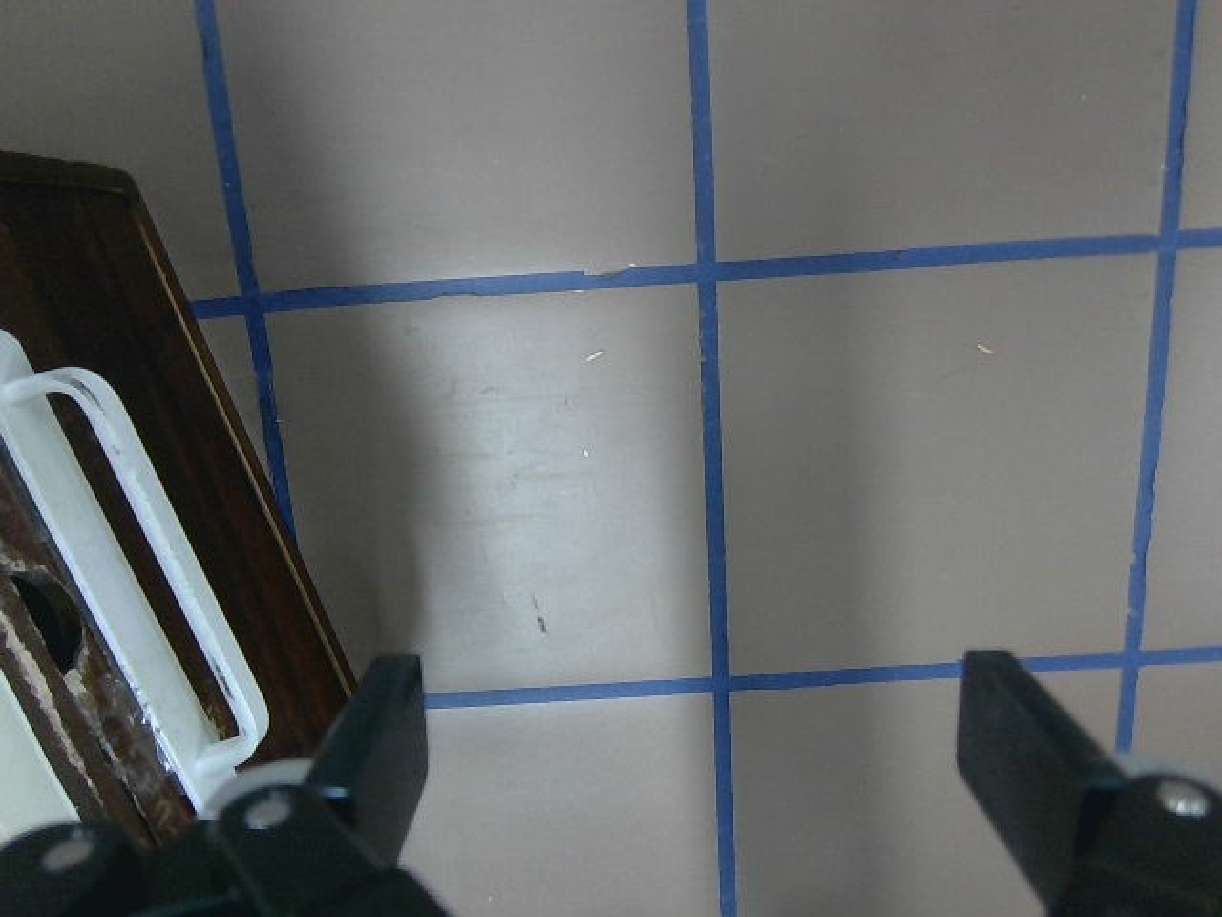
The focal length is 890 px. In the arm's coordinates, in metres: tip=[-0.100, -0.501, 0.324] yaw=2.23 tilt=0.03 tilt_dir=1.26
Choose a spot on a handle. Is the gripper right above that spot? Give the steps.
Handle: pixel (41, 449)
Going straight down, the gripper lands at: (652, 389)
Error right in the picture ≈ -0.221 m
Error up in the picture ≈ 0.009 m (measured in the arm's xy plane; from this camera angle, the point appears below the landing spot)
Picture right, in the arm's axes = (cos(yaw), sin(yaw)) = (cos(2.23), sin(2.23)) = (-0.612, 0.790)
Picture up, in the arm's axes = (-sin(yaw), cos(yaw)) = (-0.790, -0.612)
Move = error right × picture right + error up × picture up = -0.221 × (-0.612, 0.790) + 0.009 × (-0.790, -0.612) = (0.128, -0.180) m
Target = tip + move = (-0.100, -0.501) + (0.128, -0.180) = (0.028, -0.681) m
Length of the move = √(0.128² + (-0.180)²) = 0.221 m
Lined up (within 0.02 m)? 0.221 ≥ 0.02, so no
